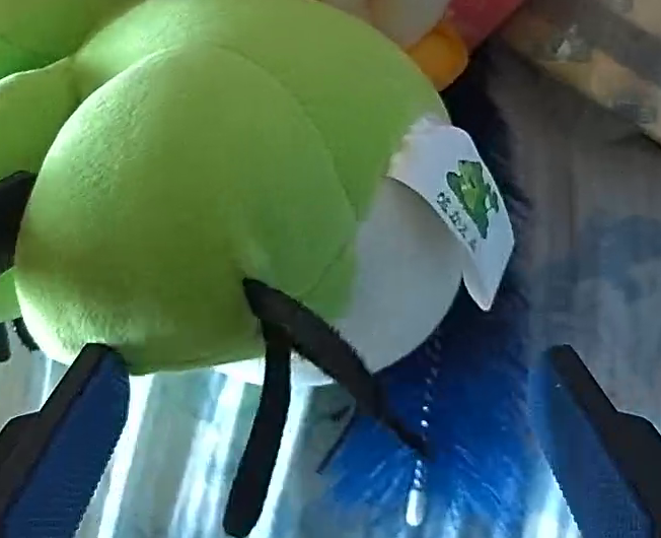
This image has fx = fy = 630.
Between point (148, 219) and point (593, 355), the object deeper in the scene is point (593, 355).
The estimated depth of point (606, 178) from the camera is 21 cm.
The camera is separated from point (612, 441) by 8 cm.
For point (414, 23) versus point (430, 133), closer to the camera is point (430, 133).
